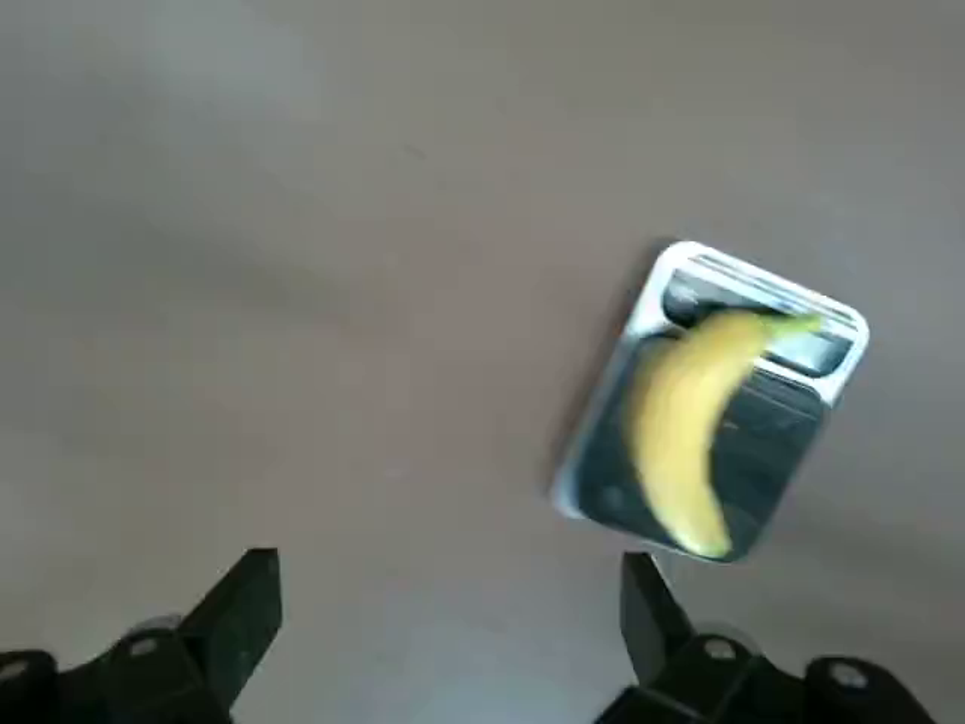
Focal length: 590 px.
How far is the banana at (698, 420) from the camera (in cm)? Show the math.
True size: about 14.6 cm
Opposite edges: (659, 519), (743, 311)
Size in pixels = sqrt((743 - 659)^2 + (519 - 311)^2) = 224 px
Distance from the camera = focal length * true size / size in pixels = 590 * 14.6 / 224 = 38.5 cm
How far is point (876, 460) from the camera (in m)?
0.424
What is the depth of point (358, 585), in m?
0.456
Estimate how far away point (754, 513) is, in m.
0.415
